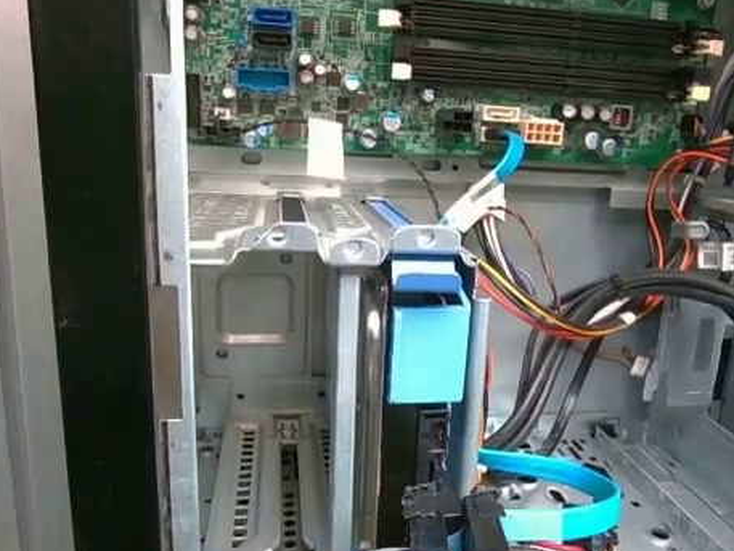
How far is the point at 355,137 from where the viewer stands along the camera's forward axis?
11.48 inches

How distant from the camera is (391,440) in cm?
17.8

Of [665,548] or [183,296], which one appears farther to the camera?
[665,548]

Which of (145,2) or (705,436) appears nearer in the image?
(145,2)

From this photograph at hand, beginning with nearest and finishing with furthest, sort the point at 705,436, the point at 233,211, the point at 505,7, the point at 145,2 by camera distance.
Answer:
the point at 145,2, the point at 233,211, the point at 505,7, the point at 705,436

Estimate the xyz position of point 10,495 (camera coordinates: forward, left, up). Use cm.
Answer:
(33.1, 18.3, -11.3)

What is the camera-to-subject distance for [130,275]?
13.7cm

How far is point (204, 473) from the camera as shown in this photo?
11.44 inches

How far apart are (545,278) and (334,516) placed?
200 mm

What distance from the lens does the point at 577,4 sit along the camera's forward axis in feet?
0.956

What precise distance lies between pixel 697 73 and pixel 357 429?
233 millimetres

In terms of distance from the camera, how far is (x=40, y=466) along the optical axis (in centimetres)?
33.0

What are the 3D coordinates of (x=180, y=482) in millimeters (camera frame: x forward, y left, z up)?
(156, 45, -51)

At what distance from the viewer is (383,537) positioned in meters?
0.185

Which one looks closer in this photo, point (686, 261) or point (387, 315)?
point (387, 315)

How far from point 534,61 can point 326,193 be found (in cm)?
11.4

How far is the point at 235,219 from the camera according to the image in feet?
0.695

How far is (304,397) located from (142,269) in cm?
20.8

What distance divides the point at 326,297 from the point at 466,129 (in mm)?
108

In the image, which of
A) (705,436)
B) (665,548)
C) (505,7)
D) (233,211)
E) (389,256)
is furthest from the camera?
(705,436)

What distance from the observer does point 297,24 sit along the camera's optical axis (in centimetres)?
27.9

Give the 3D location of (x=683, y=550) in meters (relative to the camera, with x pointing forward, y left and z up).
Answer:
(0.257, -0.134, -0.116)

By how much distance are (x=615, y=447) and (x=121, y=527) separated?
265mm
